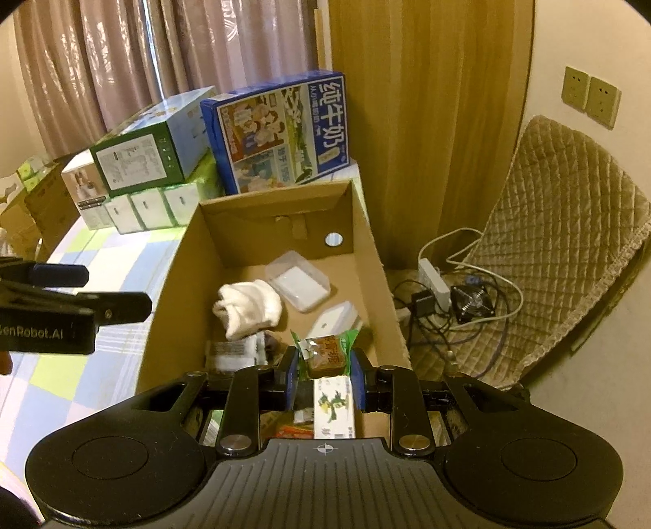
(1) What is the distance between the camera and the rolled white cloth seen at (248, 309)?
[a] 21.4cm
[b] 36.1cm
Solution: b
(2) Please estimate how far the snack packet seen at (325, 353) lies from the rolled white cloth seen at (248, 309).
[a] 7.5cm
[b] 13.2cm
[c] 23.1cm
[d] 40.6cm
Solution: c
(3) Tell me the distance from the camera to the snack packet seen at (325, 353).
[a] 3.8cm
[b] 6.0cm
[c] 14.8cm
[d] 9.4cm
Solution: c
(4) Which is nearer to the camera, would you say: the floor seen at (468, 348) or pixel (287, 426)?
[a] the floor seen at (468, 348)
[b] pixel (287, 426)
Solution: b
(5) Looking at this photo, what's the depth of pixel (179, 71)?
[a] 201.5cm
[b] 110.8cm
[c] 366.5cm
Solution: b
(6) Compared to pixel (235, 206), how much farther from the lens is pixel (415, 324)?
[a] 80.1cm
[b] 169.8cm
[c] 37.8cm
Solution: c
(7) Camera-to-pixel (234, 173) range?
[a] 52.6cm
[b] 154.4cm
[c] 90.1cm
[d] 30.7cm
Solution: a
